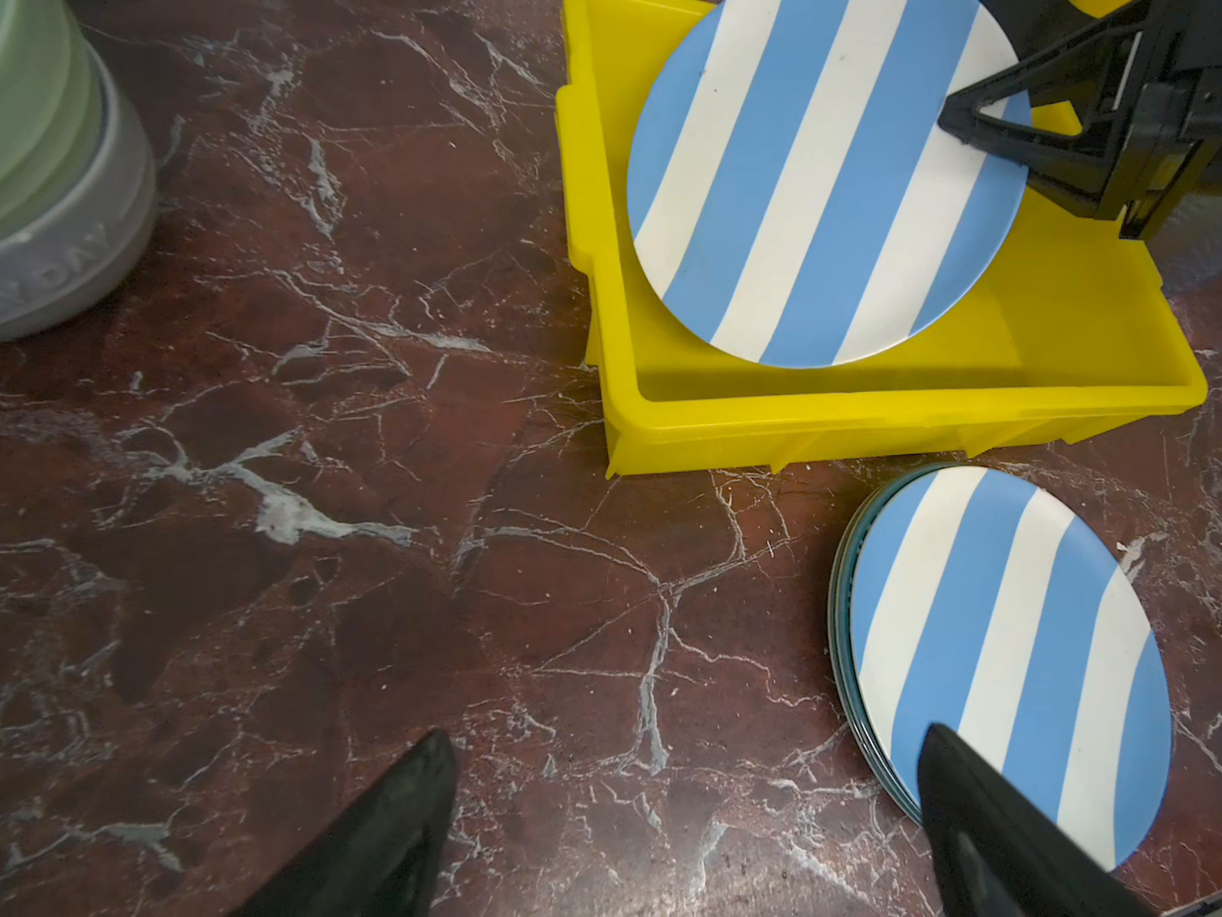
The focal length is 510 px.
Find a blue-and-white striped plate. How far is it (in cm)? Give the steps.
Pixel: (822, 218)
Endpoints: (628, 183), (1024, 183)
Apparent size = 1024 - 628 = 396 px
Actual size ≈ 19.7 cm
Depth = focal length · actual size / apparent size = 510 · 19.7 / 396 = 25.4 cm
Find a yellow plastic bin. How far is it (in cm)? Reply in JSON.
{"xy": [1056, 354], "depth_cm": 38.5}
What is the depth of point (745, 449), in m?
0.270
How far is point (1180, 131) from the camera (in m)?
0.181
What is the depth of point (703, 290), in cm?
26.9
